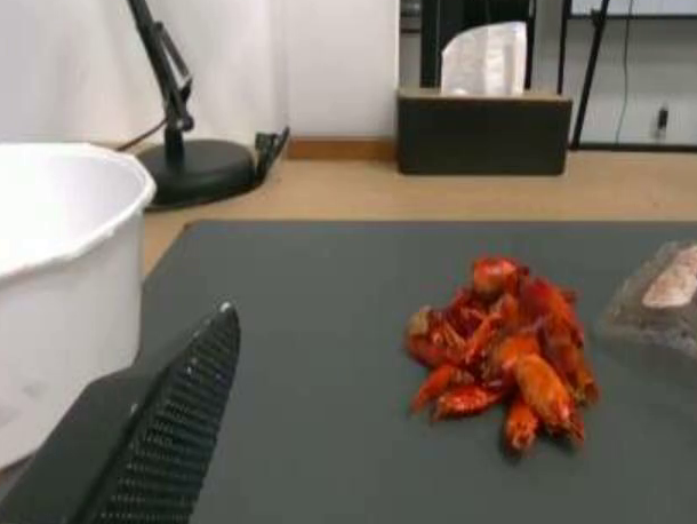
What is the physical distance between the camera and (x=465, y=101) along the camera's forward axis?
69.5 cm

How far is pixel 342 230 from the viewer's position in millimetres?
576

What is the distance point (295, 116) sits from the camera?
788 mm

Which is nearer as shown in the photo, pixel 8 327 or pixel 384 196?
pixel 8 327

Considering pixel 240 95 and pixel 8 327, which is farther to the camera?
pixel 240 95

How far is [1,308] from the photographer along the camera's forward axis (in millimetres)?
288

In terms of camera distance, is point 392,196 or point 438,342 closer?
point 438,342

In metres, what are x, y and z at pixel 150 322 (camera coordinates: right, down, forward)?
(-0.147, 0.034, 0.439)

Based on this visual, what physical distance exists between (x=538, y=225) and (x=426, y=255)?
14.1 cm

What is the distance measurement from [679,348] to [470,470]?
17.2 centimetres

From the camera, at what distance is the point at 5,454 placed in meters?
0.317

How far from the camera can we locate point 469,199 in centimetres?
64.9

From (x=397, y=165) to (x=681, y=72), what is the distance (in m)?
2.541

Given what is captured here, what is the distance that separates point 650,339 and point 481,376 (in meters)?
0.126

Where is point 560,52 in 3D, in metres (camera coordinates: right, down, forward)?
(0.956, -0.711, 2.391)

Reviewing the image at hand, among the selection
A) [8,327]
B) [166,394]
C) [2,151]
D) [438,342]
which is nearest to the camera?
[166,394]

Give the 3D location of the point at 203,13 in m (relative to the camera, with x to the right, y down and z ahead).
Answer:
(-0.198, -0.261, 0.800)

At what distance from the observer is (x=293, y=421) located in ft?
1.104

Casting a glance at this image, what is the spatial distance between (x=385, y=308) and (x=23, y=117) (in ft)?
2.202

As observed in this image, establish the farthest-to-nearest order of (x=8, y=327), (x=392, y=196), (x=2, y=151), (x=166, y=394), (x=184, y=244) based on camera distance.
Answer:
(x=392, y=196)
(x=184, y=244)
(x=2, y=151)
(x=8, y=327)
(x=166, y=394)

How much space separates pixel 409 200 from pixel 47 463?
0.587 m

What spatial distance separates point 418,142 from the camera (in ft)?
2.338

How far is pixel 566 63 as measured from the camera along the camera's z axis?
258.2 cm
